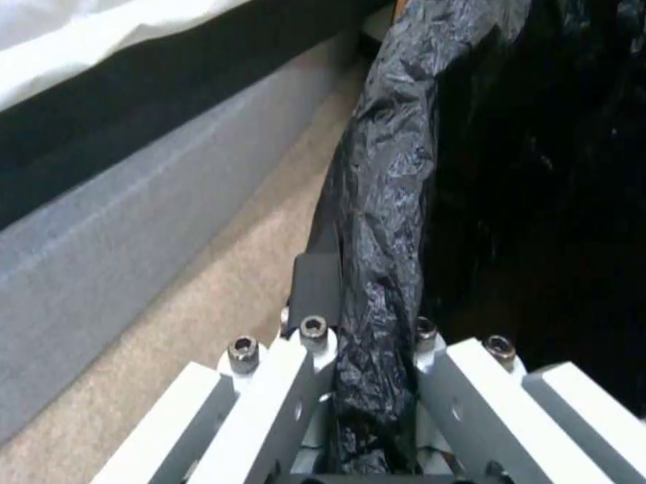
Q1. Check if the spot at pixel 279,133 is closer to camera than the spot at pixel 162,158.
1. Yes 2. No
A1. 2.

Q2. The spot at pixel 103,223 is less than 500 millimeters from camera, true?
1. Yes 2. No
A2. 1.

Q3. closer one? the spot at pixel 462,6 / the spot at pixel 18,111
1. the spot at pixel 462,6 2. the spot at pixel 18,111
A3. 1.

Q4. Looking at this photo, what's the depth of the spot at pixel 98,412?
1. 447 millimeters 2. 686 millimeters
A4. 1.

